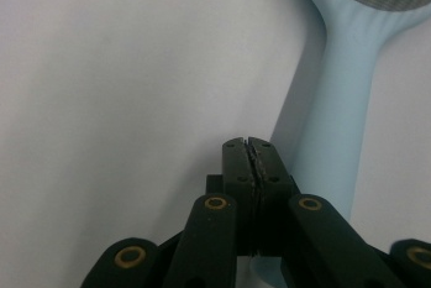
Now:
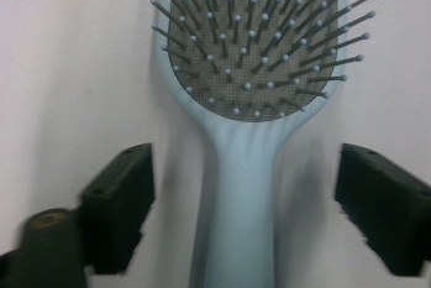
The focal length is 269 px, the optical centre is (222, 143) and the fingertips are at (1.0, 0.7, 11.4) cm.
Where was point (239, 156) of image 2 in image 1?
[358, 33]
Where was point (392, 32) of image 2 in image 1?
out of view
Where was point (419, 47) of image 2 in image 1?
out of view
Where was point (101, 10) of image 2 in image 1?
out of view
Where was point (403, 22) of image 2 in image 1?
out of view
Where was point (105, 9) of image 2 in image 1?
out of view
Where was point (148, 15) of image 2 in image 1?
out of view
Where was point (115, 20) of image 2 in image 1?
out of view
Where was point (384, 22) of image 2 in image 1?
out of view
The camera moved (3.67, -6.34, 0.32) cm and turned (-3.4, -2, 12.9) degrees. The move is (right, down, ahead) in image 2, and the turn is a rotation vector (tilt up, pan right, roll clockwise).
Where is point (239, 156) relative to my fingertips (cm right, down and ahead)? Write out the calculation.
Match in image 1: (358, 33)
Lens distortion: small
Without the rotation = (358, 33) rotated by (3.4, 2, -12.9) degrees = (343, -18)
Disparity in y = -18 - 156 = -174 px
Pixels from centre = -18 - 143 = -161 px
Depth = (focal length × move down - pixels from centre × move ahead) / disparity = (269 × (-6.34) - (-161) × 0.32) / (-174) = (-1705.46 - (-51.52)) / (-174) = -1653.94 / (-174) = 9.5 cm
Right of the camera = (x - centre x) × depth / focal length = (239 - 222) × 9.5 / 269 = 0.6 cm
Down from the camera = (y - centre y) × depth / focal length = (156 - 143) × 9.5 / 269 = 0.5 cm
From the fingertips = (right, down, depth) - fingertips = (0.6, 0.5, 9.5) - (1.0, 0.7, 11.4) = (-0.4, -0.2, -1.9) cm
Would the fingertips close on that exact spot? yes
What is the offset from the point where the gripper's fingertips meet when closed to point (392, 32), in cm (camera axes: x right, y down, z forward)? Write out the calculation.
Match in image 1: out of view, so can't triangulate
Depth by eye ≈ 11.9 cm
Right of the camera = (x - centre x) × depth / focal length = (392 - 222) × 11.9 / 269 = 7.5 cm
Down from the camera = (y - centre y) × depth / focal length = (32 - 143) × 11.9 / 269 = -4.9 cm
From the fingertips = (right, down, depth) - fingertips = (7.5, -4.9, 11.9) - (1.0, 0.7, 11.4) = (6.5, -5.6, 0.5) cm
Would the fingertips close on that exact spot? no
